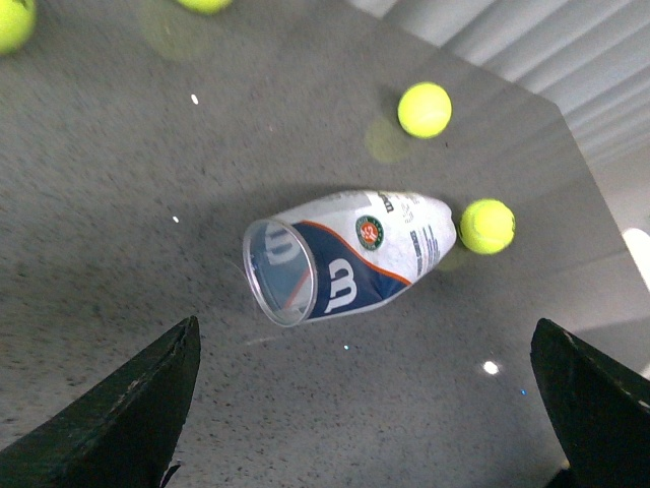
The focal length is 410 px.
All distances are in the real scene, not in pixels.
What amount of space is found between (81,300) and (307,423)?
173mm

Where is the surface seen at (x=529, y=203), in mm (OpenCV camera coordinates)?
(373, -84, 734)

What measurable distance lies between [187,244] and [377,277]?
14.0 centimetres

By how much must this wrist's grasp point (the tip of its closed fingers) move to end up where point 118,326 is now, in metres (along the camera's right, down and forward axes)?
(-0.134, 0.025, 0.142)

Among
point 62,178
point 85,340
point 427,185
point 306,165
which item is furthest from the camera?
point 427,185

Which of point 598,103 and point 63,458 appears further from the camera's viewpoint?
point 598,103

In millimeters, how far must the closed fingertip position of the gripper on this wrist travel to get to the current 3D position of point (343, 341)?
252

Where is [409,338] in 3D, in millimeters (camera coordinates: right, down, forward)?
(84, 87, 400)

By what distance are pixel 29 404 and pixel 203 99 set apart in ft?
0.871

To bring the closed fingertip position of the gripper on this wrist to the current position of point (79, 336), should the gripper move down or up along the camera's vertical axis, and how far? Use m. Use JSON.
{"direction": "down", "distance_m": 0.028}

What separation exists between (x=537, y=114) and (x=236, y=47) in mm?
869

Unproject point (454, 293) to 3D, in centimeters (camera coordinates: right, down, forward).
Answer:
(15.3, 5.1, 47.7)

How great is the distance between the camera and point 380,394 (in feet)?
1.144

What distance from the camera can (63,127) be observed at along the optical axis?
271mm

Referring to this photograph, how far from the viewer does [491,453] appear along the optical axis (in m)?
0.411

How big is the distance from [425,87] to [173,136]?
0.324m

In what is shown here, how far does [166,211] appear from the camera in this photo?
0.293 meters

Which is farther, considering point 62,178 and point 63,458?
point 62,178

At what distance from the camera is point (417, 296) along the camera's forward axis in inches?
17.07

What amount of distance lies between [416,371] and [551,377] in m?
0.311

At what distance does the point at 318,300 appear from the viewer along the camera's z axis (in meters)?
0.276

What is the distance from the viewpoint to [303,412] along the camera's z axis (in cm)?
29.7

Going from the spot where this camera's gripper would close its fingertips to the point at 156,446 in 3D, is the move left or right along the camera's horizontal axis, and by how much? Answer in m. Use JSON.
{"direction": "left", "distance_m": 0.042}

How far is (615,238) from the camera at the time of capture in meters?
1.016

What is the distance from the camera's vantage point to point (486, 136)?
2.387ft

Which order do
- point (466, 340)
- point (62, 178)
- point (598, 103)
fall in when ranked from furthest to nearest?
point (598, 103) > point (466, 340) > point (62, 178)

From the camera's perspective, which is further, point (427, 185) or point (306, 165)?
point (427, 185)
